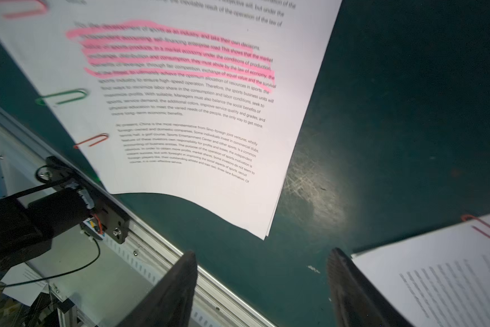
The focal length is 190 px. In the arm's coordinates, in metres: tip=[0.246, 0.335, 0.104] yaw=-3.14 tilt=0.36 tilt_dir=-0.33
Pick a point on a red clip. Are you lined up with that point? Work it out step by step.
Red clip: pixel (92, 140)
Spot straight below the gripper: (296, 171)
Gap right in the image ≈ -0.325 m
Gap up in the image ≈ -0.003 m
Image right, in the arm's axes = (cos(yaw), sin(yaw)) = (cos(-3.14), sin(-3.14)) = (-1.000, -0.002)
Image up, in the arm's axes = (-sin(yaw), cos(yaw)) = (0.002, -1.000)
Move = gap right × image right + gap up × image up = -0.325 × (-1.000, -0.002) + (-0.003) × (0.002, -1.000) = (0.325, 0.004) m
Target = tip + move = (0.246, 0.335) + (0.325, 0.004) = (0.571, 0.339) m
Distance to move = √(0.325² + 0.004²) = 0.325 m
Lined up (within 0.02 m)? 0.325 ≥ 0.02, so no
